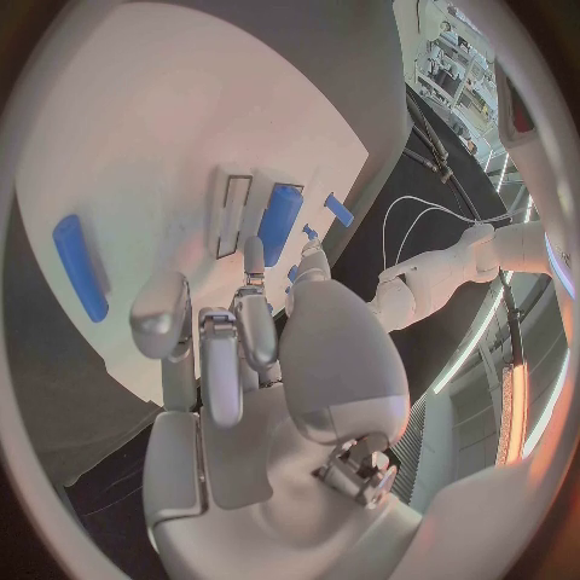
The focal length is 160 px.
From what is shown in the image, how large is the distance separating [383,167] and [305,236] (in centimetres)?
35.5

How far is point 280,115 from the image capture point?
0.090 metres

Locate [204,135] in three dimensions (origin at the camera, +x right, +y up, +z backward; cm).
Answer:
(-4.2, 6.6, -6.7)

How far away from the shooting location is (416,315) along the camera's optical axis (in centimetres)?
27.2

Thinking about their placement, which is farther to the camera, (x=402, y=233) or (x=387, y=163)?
(x=402, y=233)

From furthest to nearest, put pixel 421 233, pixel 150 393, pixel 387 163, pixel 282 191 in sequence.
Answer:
pixel 421 233
pixel 387 163
pixel 150 393
pixel 282 191

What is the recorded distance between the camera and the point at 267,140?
0.321 feet

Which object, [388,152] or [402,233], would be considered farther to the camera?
[402,233]

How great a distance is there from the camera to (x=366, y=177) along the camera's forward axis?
0.310m

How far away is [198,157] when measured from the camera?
7.3 cm

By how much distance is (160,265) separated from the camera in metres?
0.094

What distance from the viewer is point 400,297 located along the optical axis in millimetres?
273

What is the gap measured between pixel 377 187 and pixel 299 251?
43.2 cm

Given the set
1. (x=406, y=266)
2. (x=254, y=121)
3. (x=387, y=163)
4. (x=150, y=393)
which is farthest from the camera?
(x=387, y=163)

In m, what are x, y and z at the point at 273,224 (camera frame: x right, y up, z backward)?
(-0.008, 0.042, -0.128)

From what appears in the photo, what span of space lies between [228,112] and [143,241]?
77 mm

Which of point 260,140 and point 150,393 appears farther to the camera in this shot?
point 150,393

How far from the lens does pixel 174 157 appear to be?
6.2cm

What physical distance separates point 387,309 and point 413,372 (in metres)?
0.995

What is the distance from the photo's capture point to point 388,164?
39.2 cm

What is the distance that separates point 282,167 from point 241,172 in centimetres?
4.8

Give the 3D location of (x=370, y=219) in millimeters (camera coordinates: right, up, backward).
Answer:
(378, 245, -631)

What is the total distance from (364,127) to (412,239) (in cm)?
55.4
